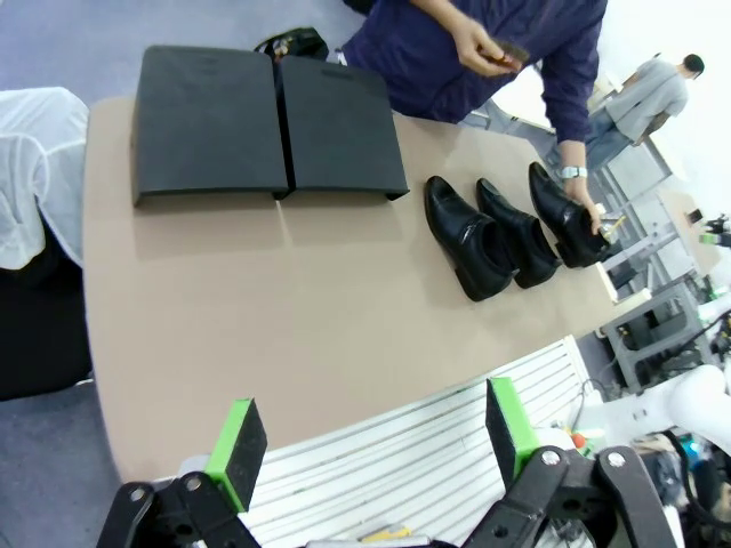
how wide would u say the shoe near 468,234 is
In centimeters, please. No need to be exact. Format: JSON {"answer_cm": 10}
